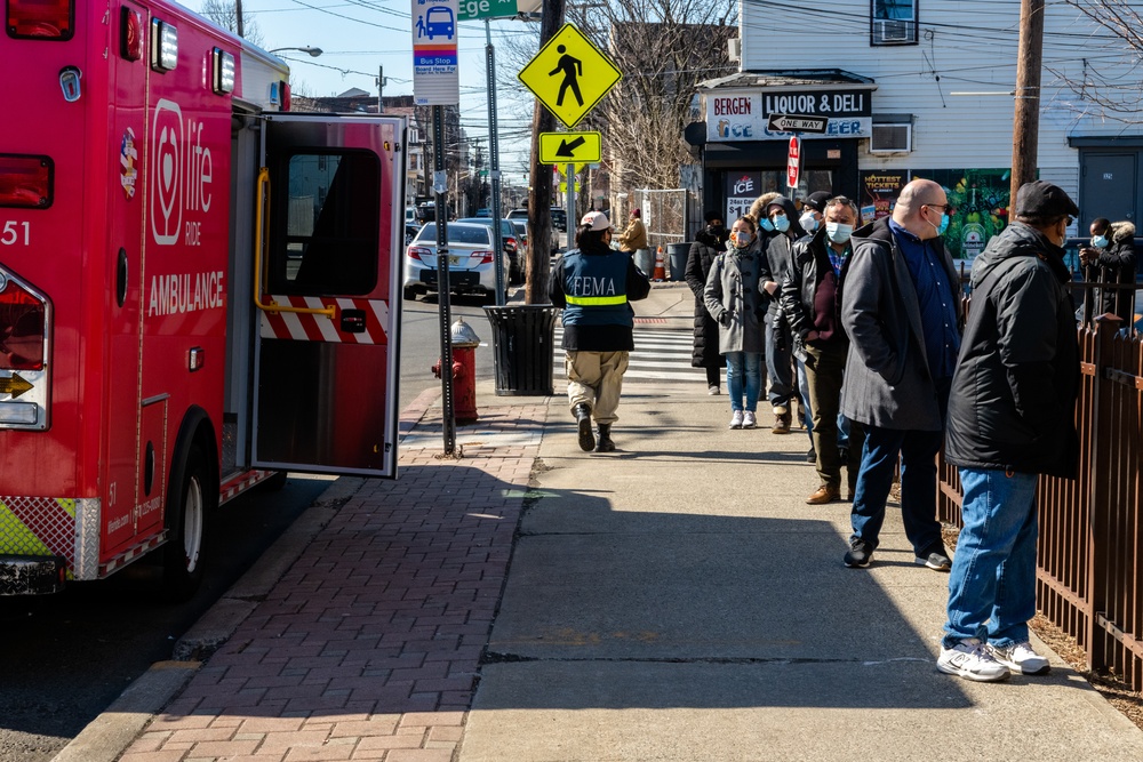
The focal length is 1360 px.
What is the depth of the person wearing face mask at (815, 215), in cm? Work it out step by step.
Opposite edges: (822, 191), (805, 234)
Actual size ≈ 31.1 cm
Apparent size = √((822 − 805)² + (234 − 191)²) = 46 px
Depth = focal length × actual size / apparent size = 1360 × 31.1 / 46 = 919.5 cm
